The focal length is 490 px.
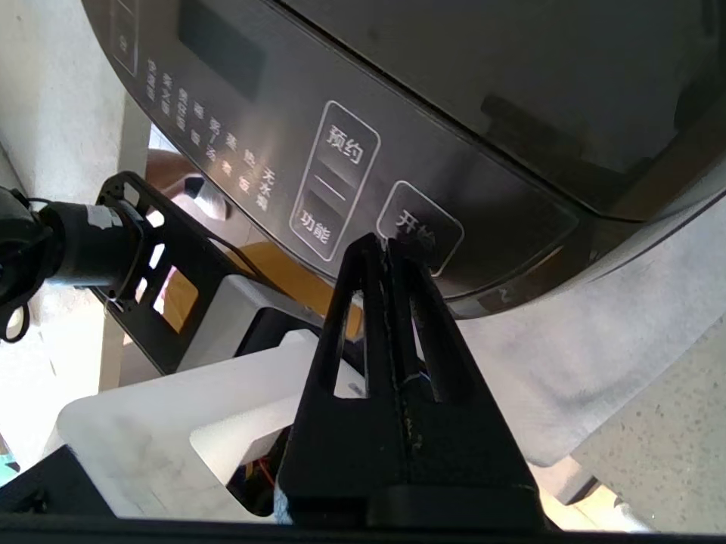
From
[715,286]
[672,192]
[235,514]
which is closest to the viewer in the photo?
[672,192]

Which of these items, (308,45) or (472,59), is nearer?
(472,59)

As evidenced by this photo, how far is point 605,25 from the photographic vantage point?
0.286ft

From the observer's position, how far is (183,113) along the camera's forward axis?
0.575 ft

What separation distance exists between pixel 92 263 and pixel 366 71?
1.505 feet

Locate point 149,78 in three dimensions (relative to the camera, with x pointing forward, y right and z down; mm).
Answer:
(183, -82, -74)

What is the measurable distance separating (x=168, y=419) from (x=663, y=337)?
28.4 cm

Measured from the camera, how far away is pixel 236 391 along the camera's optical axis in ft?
1.034

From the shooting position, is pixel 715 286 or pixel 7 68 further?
pixel 7 68

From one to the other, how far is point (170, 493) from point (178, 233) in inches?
13.30

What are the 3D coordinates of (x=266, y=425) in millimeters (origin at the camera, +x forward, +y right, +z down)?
(329, -66, 104)

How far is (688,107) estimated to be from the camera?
0.280ft

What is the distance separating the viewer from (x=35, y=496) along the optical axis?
0.199 metres

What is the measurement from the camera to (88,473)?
8.11 inches

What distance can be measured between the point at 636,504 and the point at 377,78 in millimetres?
348

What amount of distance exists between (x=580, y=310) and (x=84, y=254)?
445 millimetres

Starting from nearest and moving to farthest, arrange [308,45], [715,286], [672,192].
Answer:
[672,192], [308,45], [715,286]

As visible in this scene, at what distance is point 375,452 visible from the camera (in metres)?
0.075

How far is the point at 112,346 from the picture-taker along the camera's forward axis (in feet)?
2.531

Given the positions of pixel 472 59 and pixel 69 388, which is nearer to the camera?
pixel 472 59

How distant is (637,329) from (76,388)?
90.8 cm

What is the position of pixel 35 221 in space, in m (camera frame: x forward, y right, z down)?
(0.428, -0.300, -0.047)

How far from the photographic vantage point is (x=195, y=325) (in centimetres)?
49.6
